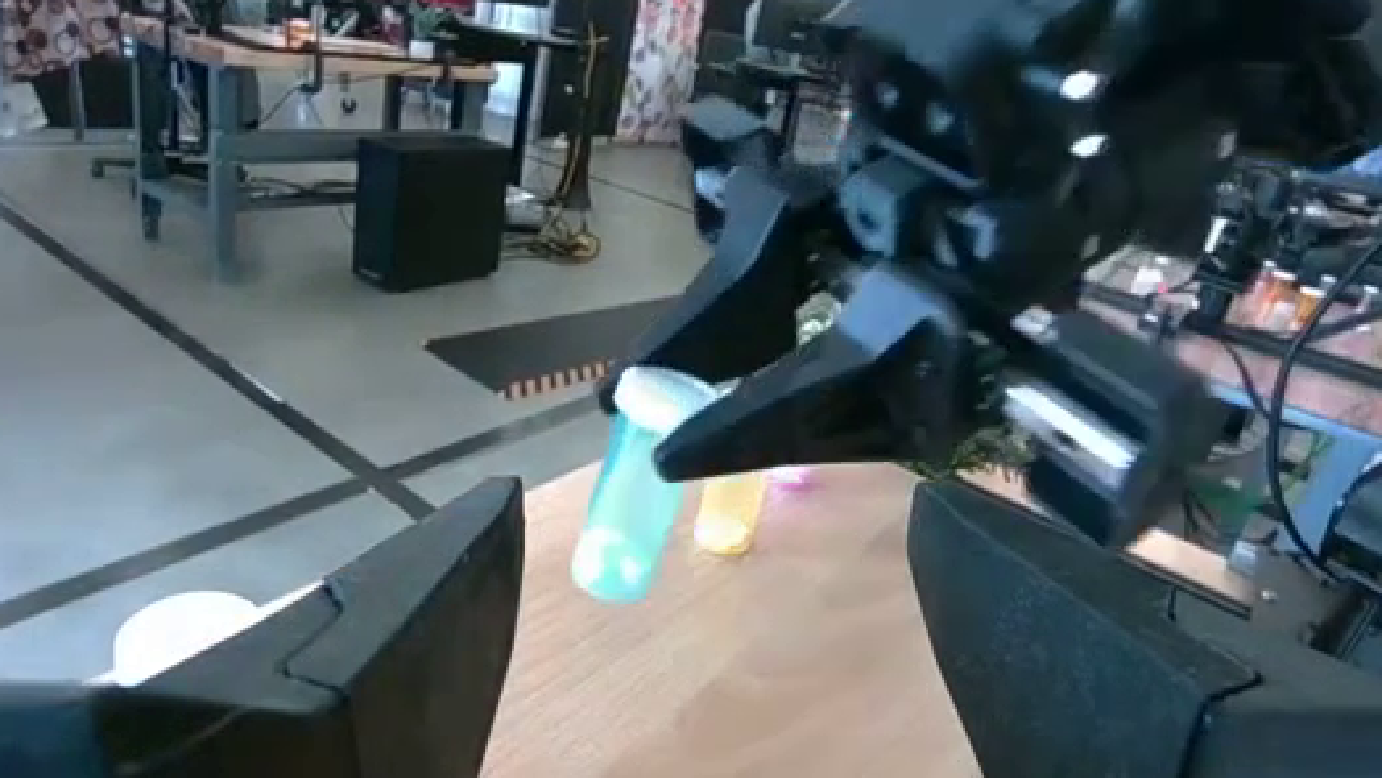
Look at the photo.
Query: If the two vertical halves of the frame changed places, would the black box seen at <431, 172> be found to the left of the centre line?
Result: no
Query: Which side of the image is free of the black box seen at <431, 172>, left or right?
Result: right
